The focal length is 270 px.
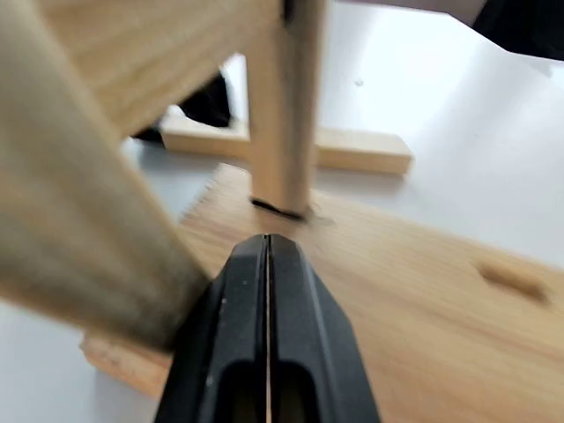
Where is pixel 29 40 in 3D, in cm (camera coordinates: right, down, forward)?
(-3.1, -2.4, 3.3)

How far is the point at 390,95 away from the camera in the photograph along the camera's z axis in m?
0.360

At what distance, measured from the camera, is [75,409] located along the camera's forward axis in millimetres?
115

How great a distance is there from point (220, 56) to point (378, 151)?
0.192 metres

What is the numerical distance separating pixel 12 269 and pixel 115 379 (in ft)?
0.367

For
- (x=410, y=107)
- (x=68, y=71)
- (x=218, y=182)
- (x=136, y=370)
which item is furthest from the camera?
(x=410, y=107)

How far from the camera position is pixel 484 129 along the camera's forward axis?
0.319 m

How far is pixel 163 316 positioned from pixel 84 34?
0.056 metres

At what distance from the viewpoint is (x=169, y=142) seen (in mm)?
232

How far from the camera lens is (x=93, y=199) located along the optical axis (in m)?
0.046

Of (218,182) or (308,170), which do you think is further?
(218,182)

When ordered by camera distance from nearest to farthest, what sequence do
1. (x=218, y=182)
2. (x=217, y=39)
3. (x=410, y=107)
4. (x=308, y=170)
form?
(x=217, y=39)
(x=308, y=170)
(x=218, y=182)
(x=410, y=107)

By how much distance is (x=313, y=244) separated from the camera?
0.152 meters

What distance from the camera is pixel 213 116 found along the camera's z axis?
134 millimetres

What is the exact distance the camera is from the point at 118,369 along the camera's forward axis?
4.33 inches

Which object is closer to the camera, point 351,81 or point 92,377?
point 92,377

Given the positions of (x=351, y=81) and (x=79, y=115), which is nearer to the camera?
(x=79, y=115)

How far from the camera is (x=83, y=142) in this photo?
0.041m

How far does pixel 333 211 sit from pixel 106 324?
0.139 m

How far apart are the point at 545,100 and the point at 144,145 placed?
0.570 meters

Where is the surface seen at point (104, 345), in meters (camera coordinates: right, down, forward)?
(-0.071, 0.049, 0.112)

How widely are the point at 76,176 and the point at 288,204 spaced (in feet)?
0.399

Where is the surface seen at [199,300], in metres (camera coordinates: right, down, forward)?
(-0.019, 0.019, 0.069)
